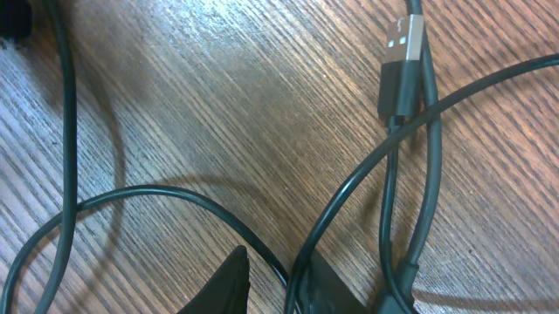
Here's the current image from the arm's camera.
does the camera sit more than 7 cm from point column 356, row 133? Yes
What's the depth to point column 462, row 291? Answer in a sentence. It's 9.7 cm away.
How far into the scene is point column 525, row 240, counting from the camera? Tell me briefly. 9.4 cm, roughly.
